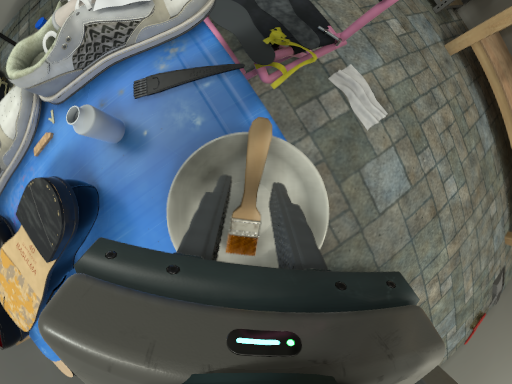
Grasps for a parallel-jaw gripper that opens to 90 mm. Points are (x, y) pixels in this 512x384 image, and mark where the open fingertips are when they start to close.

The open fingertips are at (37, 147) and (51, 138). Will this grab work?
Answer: No

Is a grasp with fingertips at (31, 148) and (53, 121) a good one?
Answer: No

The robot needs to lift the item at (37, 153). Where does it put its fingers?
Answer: [[41, 133], [47, 152]]

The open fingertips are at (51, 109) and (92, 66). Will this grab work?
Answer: No

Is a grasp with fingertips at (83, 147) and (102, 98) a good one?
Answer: Yes

